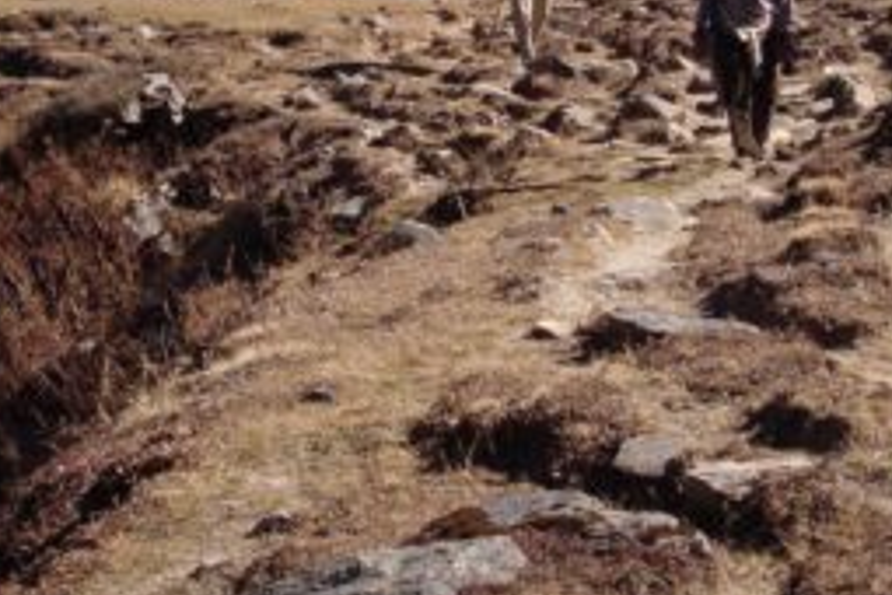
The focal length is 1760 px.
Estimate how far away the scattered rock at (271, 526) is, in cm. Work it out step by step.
Endpoints: (249, 529), (301, 522)
Actual size ≈ 29.2 cm
Size in pixels = √((301 - 249)² + (529 - 522)²) = 52 px
Depth = focal length · actual size / size in pixels = 1760 · 29.2 / 52 = 988.3 cm
